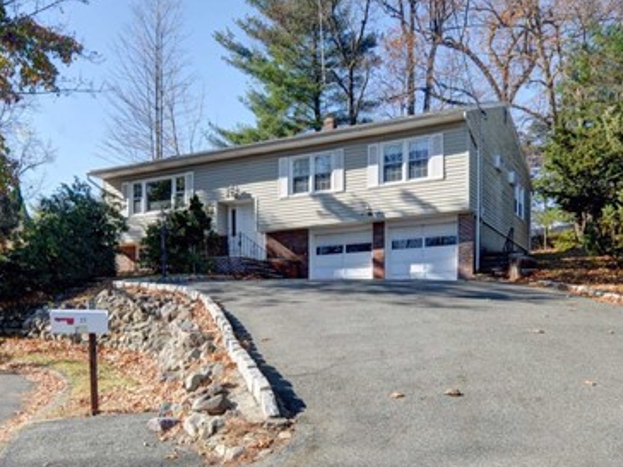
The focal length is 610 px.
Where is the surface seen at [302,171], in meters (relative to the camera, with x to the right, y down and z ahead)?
(-0.32, -1.97, 19.33)

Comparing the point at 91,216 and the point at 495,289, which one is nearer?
the point at 495,289

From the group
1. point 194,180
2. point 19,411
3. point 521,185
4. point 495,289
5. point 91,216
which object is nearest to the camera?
point 19,411

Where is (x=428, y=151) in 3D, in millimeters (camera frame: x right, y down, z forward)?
(3269, -2343, 17430)

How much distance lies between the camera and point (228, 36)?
3035 centimetres

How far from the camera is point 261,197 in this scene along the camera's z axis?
19839mm

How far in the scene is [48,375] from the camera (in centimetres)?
942

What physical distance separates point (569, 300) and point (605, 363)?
5528 millimetres

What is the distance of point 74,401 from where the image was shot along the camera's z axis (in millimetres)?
7059

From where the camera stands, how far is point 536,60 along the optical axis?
26.9 metres

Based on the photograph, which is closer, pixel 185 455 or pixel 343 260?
pixel 185 455

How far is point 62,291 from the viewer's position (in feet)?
49.5

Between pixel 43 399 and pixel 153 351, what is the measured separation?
7.33ft

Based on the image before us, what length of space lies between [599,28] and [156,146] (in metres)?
19.9

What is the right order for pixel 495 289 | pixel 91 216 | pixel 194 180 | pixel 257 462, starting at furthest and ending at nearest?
pixel 194 180 > pixel 91 216 > pixel 495 289 > pixel 257 462

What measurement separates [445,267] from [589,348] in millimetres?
10094

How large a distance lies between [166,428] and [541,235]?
33823 millimetres

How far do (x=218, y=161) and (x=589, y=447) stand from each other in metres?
17.4

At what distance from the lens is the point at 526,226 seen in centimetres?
2586

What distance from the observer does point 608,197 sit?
61.2ft

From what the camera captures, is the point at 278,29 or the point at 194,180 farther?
the point at 278,29

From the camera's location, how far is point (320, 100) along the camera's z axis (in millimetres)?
28883

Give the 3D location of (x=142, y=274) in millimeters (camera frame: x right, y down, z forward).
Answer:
(-4811, 1148, 17313)
